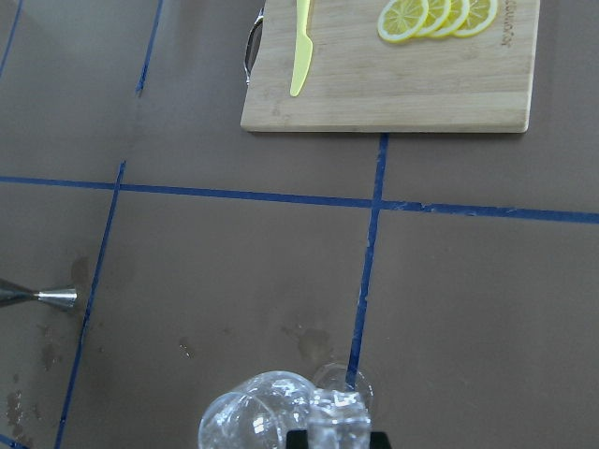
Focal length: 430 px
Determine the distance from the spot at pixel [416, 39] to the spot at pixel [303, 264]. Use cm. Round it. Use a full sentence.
Taking depth into account, the spot at pixel [416, 39] and the spot at pixel [303, 264] are 28 cm apart.
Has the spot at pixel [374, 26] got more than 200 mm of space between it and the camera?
Yep
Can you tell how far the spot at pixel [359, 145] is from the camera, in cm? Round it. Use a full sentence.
Seen from the camera, the spot at pixel [359, 145] lies at a depth of 50 cm.
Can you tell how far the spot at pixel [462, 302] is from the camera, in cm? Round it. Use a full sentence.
Looking through the camera, the spot at pixel [462, 302] is about 42 cm away.
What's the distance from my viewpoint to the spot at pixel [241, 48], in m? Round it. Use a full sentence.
The range from the camera to the spot at pixel [241, 48] is 0.61 m.
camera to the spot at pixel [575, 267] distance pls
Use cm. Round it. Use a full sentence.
Seen from the camera, the spot at pixel [575, 267] lies at a depth of 39 cm.
